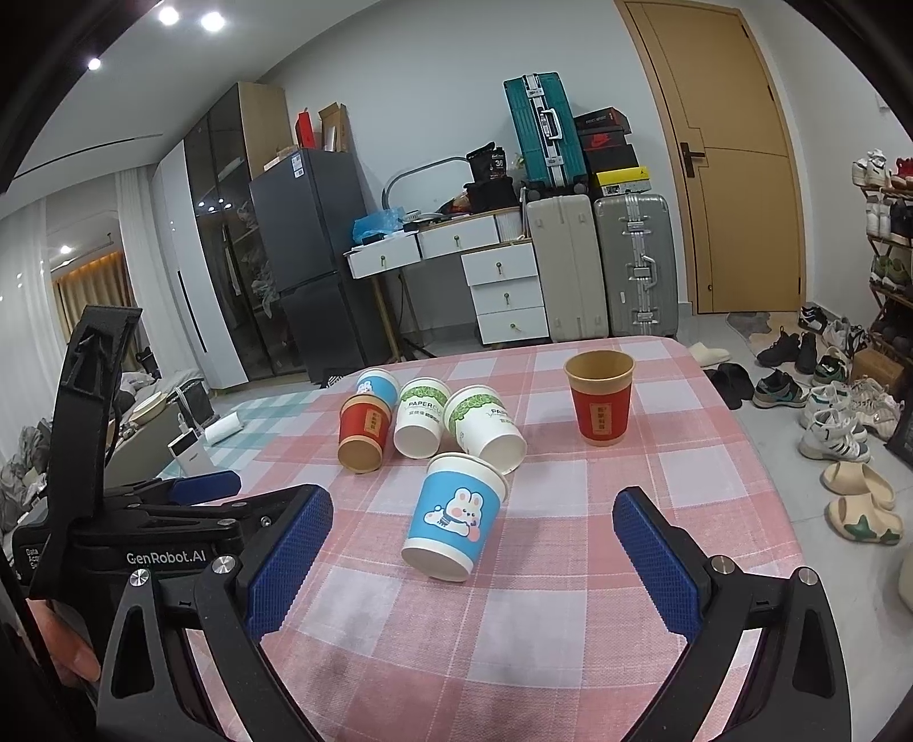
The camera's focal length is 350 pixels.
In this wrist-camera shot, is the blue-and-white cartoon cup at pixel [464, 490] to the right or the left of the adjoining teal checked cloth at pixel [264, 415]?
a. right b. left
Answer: a
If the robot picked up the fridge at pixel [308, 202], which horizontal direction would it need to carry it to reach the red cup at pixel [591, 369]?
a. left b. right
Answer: b
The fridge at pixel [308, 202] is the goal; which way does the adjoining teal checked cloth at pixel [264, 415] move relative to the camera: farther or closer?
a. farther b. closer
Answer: a
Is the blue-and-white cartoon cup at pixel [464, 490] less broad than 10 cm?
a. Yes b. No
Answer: a
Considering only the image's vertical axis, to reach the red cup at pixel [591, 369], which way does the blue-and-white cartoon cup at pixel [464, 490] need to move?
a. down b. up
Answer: b
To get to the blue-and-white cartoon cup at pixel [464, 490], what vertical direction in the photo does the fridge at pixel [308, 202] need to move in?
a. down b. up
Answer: a
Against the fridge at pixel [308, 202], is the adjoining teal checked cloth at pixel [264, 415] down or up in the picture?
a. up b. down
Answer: b
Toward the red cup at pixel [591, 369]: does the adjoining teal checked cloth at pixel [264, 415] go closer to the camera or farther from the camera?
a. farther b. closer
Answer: b
